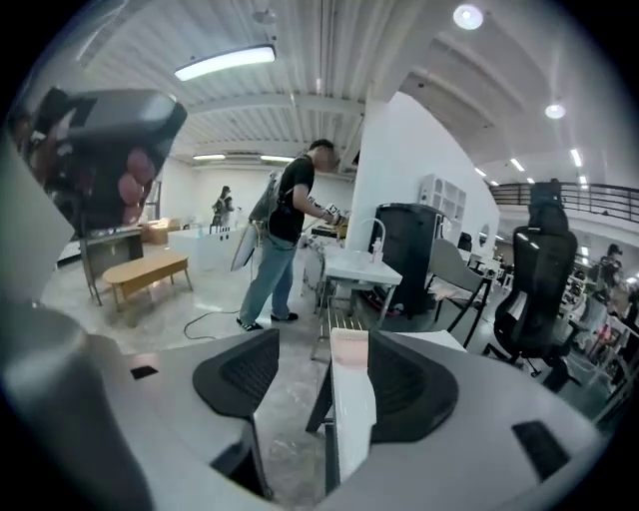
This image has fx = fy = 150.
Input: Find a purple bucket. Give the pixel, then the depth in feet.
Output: Not in the image.
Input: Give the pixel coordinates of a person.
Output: (284, 240)
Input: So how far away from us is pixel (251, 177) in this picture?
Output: 13.8 ft.
